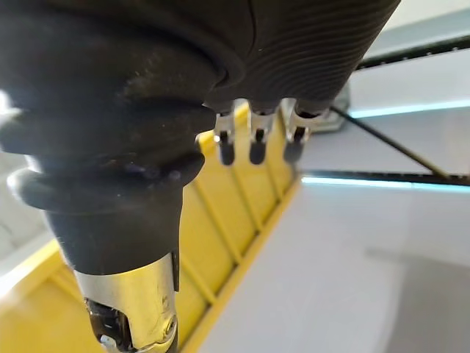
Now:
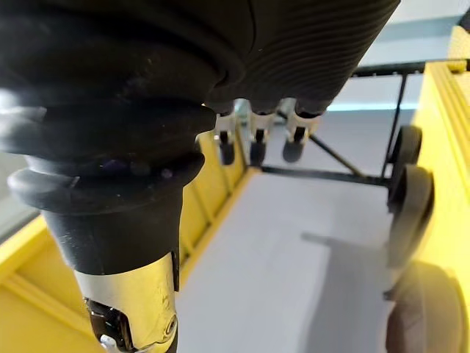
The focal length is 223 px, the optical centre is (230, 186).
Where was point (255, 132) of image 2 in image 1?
on the gripper
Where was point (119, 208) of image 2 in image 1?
on the gripper
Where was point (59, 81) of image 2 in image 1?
on the gripper
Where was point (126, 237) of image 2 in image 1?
on the gripper
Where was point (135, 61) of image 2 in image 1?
on the gripper
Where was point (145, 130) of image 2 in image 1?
on the gripper
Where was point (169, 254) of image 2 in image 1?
on the gripper
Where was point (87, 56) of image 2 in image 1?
on the gripper
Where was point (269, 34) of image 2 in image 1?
on the gripper
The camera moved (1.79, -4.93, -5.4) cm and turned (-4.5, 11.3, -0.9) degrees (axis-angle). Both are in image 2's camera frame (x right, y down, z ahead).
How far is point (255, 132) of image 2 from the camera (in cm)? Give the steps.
Match in image 1: it moves with the camera, so can't triangulate
Depth ≈ 15.2 cm
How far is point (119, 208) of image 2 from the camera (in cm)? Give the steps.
Match in image 1: it moves with the camera, so can't triangulate
Depth ≈ 5.2 cm
